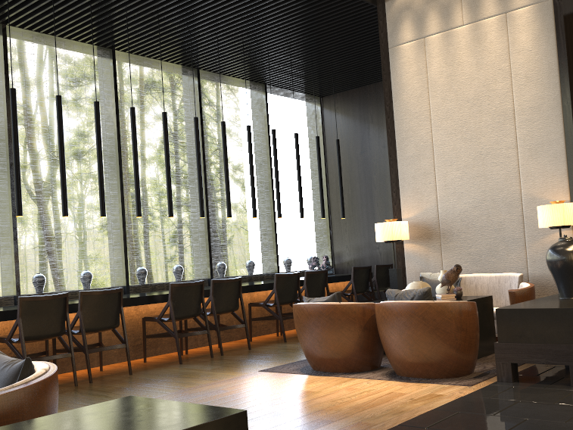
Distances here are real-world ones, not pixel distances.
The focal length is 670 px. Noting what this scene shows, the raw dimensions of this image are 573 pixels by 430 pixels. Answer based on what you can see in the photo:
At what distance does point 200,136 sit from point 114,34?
7.01ft

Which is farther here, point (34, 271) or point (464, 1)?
point (34, 271)

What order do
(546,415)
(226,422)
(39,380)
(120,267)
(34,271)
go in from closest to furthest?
(226,422), (39,380), (546,415), (34,271), (120,267)

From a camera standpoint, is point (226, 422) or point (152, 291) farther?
point (152, 291)

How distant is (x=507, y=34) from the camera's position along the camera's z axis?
277 inches

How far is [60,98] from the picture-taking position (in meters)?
6.99

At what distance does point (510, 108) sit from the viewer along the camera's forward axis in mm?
6992

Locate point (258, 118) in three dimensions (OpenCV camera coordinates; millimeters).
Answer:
(-472, -1624, 11352)

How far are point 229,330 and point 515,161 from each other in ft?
13.1

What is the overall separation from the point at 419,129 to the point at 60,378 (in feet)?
15.3

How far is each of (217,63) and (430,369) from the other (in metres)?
6.46

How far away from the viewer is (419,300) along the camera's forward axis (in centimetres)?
493

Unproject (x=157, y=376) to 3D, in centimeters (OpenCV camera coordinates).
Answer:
(-117, 147, 605)

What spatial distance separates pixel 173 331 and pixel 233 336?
1.36 metres

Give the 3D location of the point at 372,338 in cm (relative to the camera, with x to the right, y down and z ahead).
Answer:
(70, 101, 548)

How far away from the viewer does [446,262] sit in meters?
7.45

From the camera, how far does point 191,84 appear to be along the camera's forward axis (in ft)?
33.1

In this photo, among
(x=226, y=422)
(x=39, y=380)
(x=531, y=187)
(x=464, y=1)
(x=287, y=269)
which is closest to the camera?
(x=226, y=422)

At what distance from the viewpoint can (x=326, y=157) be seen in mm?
12340

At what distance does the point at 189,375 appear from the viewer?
19.7 ft

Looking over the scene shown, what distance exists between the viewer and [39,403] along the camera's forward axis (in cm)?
248

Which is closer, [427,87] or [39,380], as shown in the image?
[39,380]

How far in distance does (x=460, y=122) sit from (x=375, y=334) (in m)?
2.97
